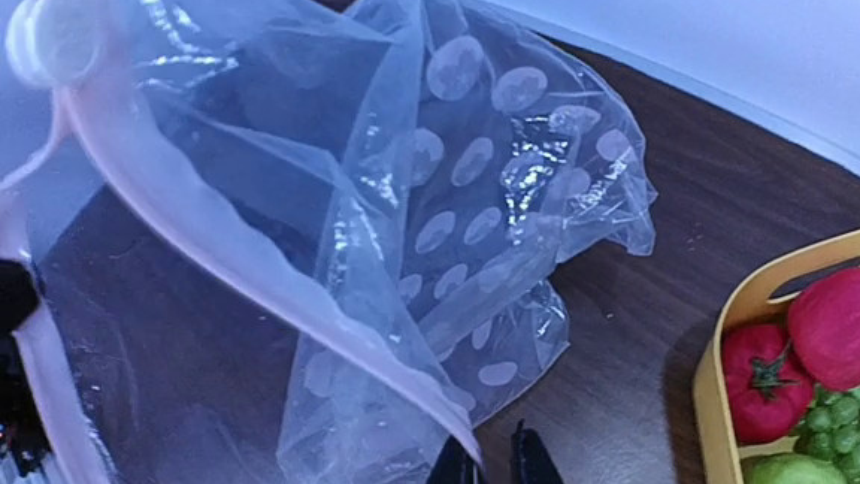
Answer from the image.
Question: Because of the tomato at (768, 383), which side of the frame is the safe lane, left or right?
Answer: left

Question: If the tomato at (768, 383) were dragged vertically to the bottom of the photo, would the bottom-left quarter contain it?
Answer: no

